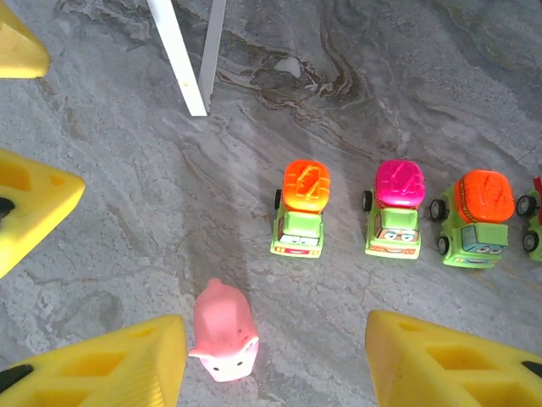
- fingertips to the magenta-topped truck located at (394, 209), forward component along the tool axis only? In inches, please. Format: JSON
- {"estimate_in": 3.5}
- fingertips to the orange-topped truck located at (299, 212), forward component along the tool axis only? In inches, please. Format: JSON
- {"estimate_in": 3.5}
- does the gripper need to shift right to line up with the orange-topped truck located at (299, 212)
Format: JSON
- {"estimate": true}
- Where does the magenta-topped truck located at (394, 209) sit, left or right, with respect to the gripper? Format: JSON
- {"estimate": "right"}
